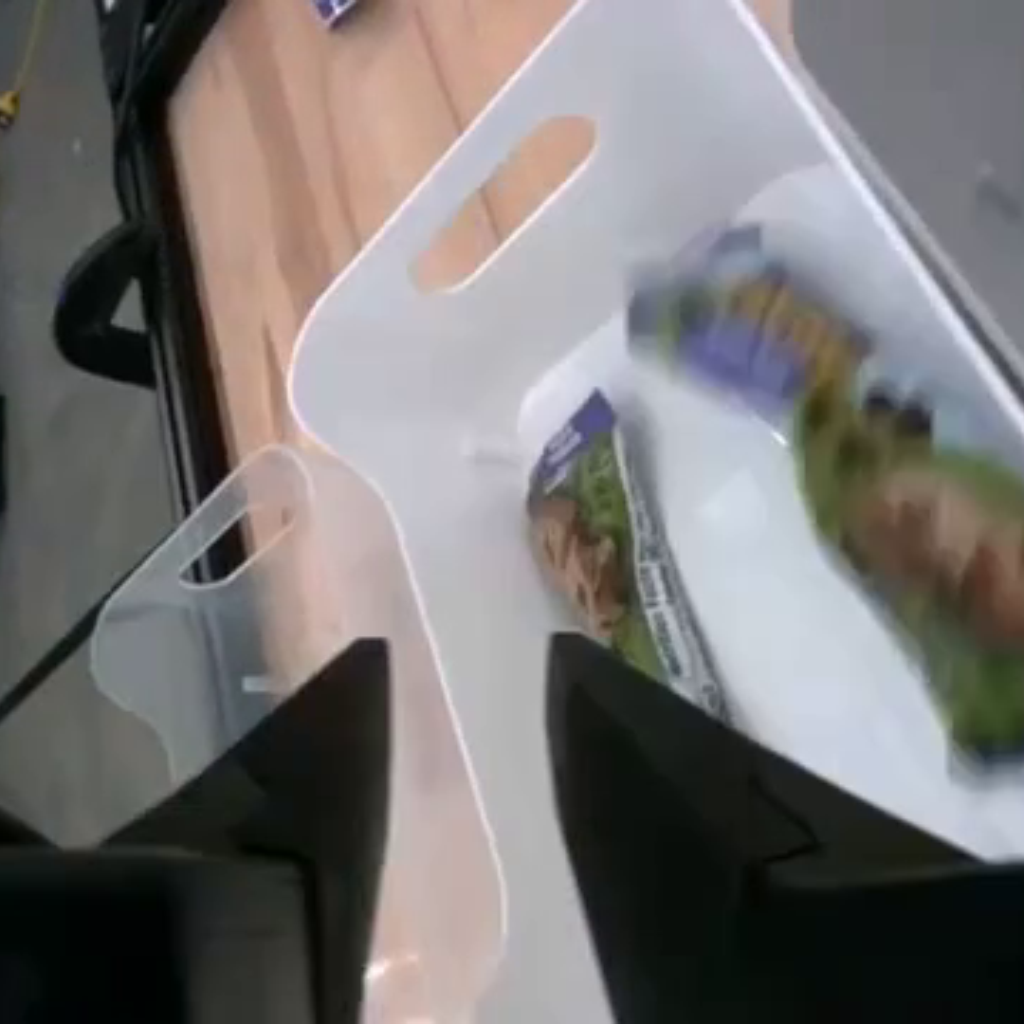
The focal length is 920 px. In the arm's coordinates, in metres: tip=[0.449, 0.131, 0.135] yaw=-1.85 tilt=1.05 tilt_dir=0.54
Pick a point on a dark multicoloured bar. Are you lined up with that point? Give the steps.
Dark multicoloured bar: pixel (612, 556)
Spot straight below the gripper: (936, 723)
Gap right in the picture ≈ -0.065 m
Gap up in the picture ≈ 0.045 m
Picture right, in the arm's axes = (cos(yaw), sin(yaw)) = (cos(-1.85), sin(-1.85)) = (-0.276, -0.961)
Picture up, in the arm's axes = (-sin(yaw), cos(yaw)) = (0.961, -0.276)
Move = gap right × picture right + gap up × picture up = -0.065 × (-0.276, -0.961) + 0.045 × (0.961, -0.276) = (0.061, 0.050) m
Target = tip + move = (0.449, 0.131) + (0.061, 0.050) = (0.510, 0.181) m
Length of the move = √(0.061² + 0.050²) = 0.079 m
Lined up (within 0.02 m)? 0.079 ≥ 0.02, so no
